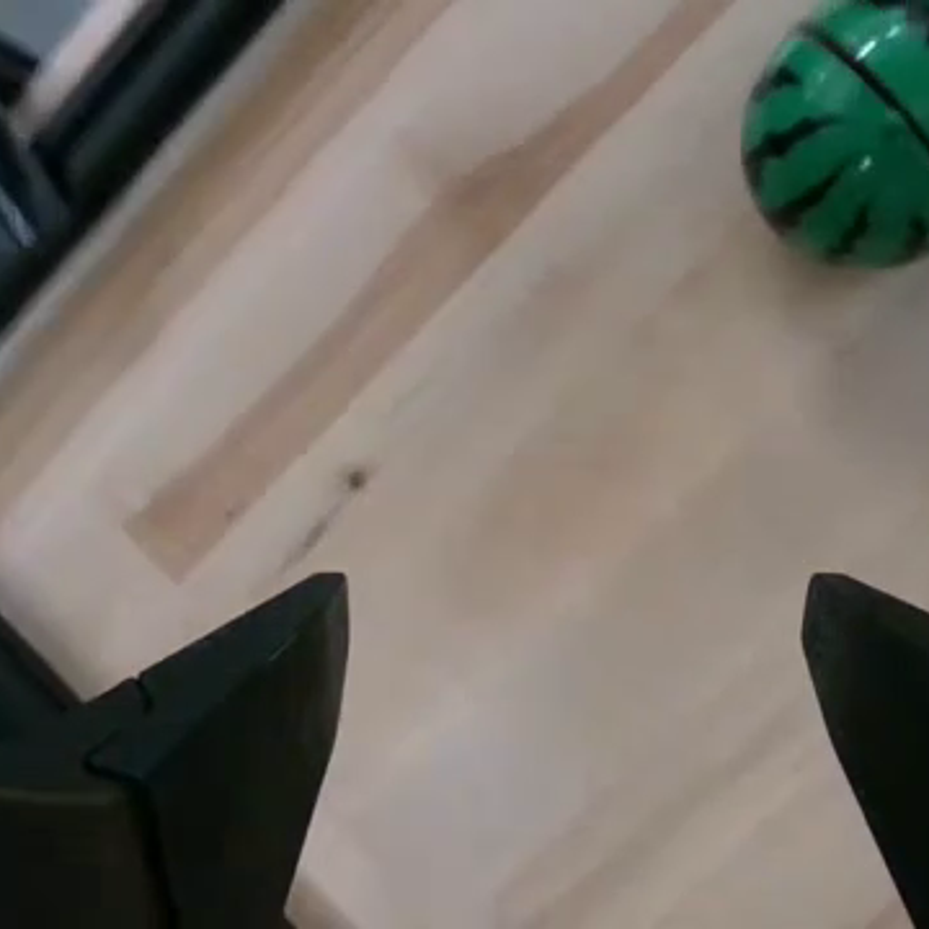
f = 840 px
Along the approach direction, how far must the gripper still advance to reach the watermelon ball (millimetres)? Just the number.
86
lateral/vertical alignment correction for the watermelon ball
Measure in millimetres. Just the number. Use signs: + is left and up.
-64, 68
